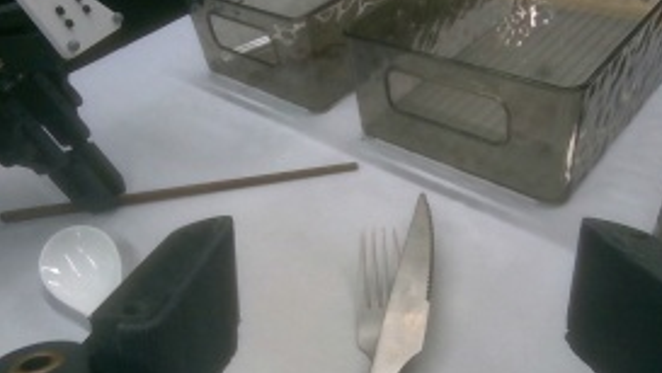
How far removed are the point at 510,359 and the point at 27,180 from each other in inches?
14.45

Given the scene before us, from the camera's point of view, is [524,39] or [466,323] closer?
[466,323]

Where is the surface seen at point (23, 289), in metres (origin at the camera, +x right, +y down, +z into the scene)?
(-0.184, 0.062, 0.321)

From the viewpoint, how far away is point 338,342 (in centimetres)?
25.1

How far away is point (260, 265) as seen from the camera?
0.983ft

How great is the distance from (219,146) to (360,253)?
16.1 cm

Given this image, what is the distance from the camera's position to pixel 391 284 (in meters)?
0.271

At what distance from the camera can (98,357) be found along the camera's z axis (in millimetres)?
67

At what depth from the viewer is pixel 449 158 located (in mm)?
326

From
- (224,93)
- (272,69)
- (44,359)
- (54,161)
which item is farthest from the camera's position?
(224,93)

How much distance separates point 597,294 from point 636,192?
23.5 centimetres

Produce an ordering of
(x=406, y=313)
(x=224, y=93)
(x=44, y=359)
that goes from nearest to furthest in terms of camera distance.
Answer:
(x=44, y=359) < (x=406, y=313) < (x=224, y=93)

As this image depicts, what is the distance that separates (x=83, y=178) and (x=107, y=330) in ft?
1.018

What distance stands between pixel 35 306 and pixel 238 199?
0.435ft

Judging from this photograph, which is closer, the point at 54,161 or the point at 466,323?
the point at 466,323

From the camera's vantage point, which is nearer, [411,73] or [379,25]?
[411,73]

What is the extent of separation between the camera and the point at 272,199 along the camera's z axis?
0.342 m

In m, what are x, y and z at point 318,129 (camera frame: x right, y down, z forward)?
(-0.008, -0.042, 0.393)

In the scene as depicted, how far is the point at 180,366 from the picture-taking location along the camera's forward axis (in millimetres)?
71

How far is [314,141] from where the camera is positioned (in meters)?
0.382

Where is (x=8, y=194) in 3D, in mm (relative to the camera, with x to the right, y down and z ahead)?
(-238, 7, 401)

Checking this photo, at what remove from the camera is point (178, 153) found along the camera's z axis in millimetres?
403

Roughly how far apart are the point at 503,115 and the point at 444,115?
0.037 metres
